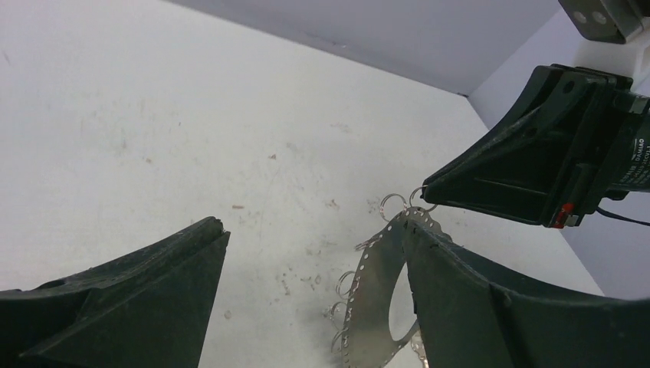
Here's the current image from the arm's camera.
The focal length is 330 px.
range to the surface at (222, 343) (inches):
10.5
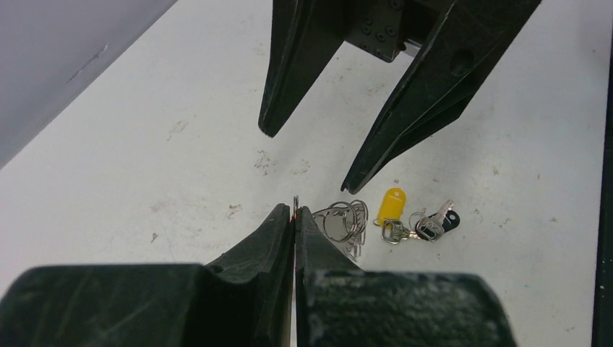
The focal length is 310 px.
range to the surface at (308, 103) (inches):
16.8
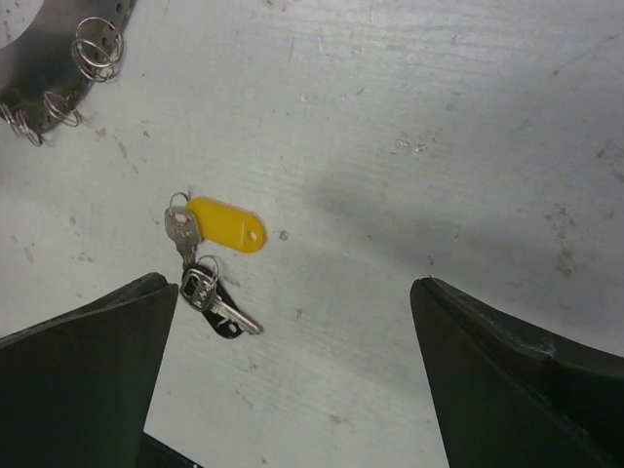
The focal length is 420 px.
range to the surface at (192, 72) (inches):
8.0
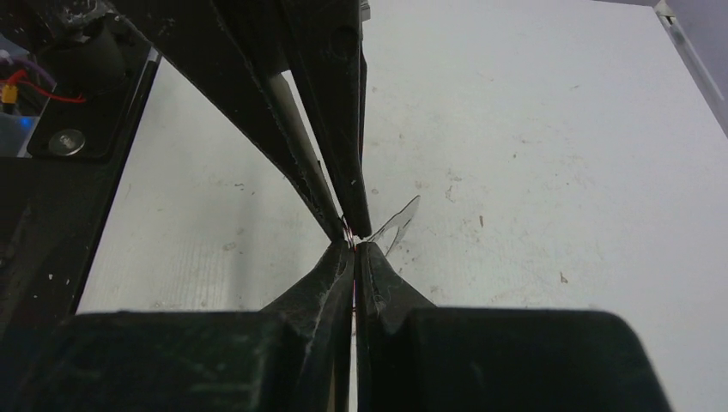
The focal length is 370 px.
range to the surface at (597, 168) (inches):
16.6
